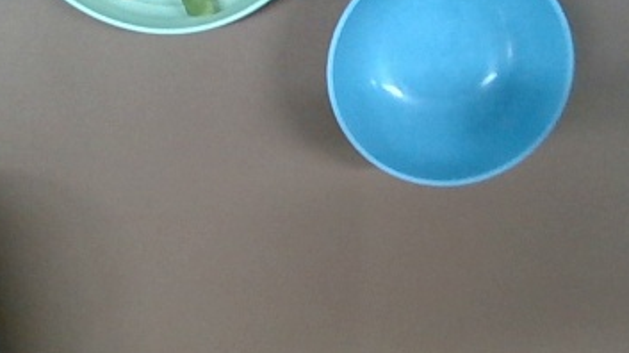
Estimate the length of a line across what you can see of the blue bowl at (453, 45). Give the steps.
True size ≈ 13.5 cm
Edge pixels: (328, 67), (572, 67)
Size in pixels = 572 - 328 = 244 px
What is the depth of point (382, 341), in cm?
50.2
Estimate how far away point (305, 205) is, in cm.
46.9
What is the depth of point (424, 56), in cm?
43.2
